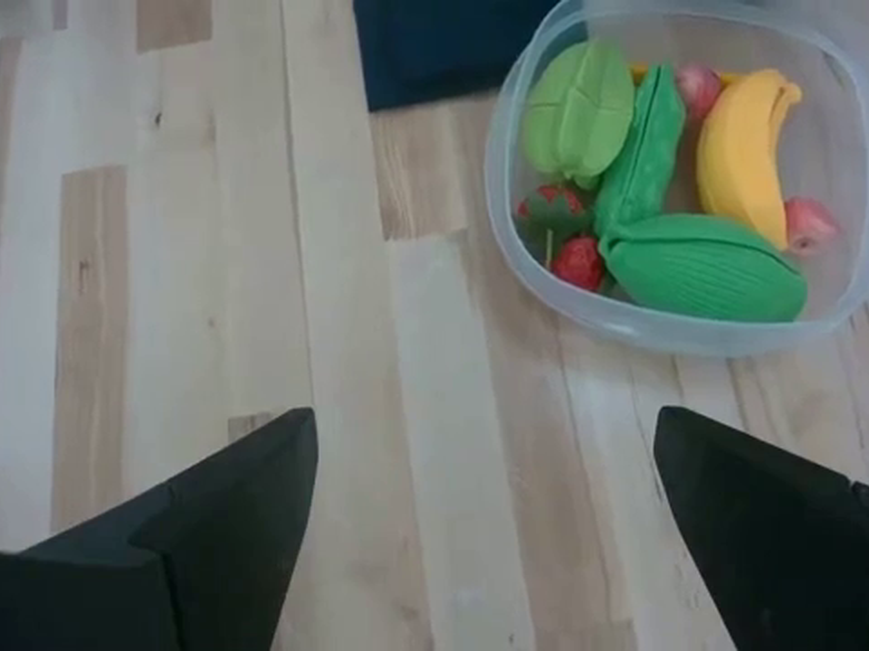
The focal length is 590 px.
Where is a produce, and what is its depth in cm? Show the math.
Pixel: (578, 116)
Edge pixels: (557, 174), (603, 42)
Apparent span = √((603 − 557)² + (174 − 42)²) = 140 px
Real span ≈ 6.9 cm
Distance = focal length × real span / apparent span = 590 × 6.9 / 140 = 29.1 cm
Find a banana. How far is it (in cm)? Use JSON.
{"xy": [739, 179], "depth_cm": 26.7}
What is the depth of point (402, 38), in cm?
32.8
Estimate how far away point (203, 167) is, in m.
0.33
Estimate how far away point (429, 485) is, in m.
0.28
